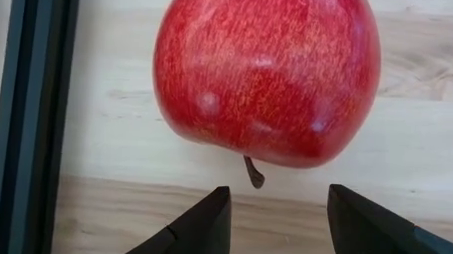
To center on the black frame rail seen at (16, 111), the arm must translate left.
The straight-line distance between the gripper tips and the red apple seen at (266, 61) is 4.7 centimeters.
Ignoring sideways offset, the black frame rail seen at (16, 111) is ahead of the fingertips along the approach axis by 4.8 centimeters.
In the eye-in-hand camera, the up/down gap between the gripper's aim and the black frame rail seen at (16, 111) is 1.9 centimeters up.
